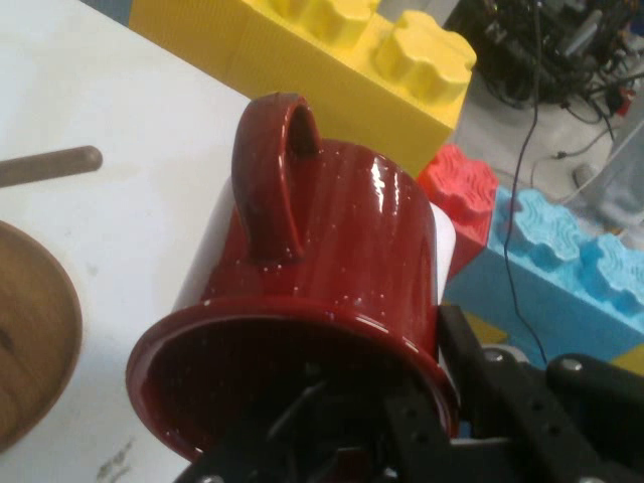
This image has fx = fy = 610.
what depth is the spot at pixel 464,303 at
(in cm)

97.4cm.

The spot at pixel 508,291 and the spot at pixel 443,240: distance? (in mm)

462mm.

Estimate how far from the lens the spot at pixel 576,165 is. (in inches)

74.2in.

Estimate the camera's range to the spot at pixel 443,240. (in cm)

50.9cm.

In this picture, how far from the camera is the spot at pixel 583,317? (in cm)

92.7cm.

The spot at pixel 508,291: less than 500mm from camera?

No.

